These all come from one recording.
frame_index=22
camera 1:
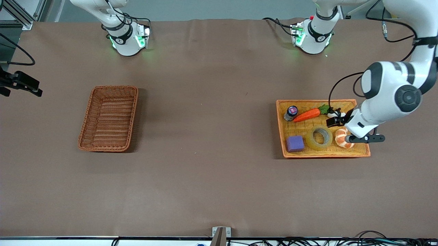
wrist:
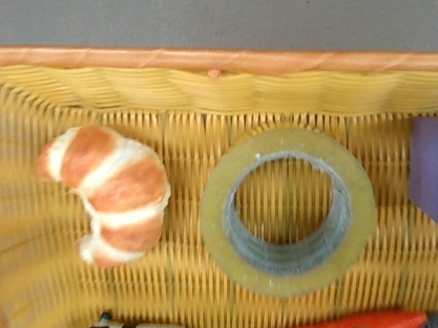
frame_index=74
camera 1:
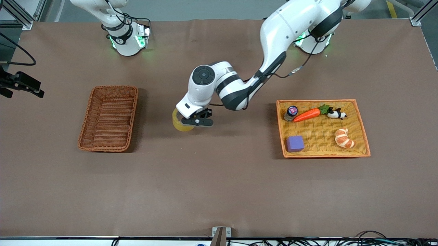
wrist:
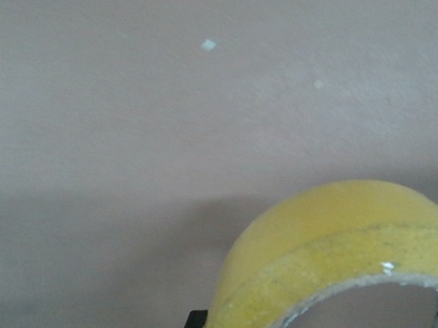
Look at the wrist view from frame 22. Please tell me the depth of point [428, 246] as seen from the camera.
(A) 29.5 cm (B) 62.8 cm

A

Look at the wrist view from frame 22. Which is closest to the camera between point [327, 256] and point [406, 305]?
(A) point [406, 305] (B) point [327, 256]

B

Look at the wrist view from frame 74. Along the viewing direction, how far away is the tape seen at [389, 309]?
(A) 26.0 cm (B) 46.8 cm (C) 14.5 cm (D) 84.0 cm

A

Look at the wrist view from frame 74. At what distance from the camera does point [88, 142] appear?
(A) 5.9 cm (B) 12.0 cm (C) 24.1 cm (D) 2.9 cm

C

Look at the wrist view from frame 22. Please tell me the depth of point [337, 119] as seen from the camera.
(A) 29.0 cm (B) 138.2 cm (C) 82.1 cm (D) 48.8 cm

A

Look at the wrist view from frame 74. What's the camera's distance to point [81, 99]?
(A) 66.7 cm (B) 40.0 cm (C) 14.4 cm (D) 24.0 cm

D

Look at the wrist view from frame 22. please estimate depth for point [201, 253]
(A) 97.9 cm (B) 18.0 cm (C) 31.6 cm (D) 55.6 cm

C

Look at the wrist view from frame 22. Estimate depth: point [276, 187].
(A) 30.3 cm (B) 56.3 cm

A

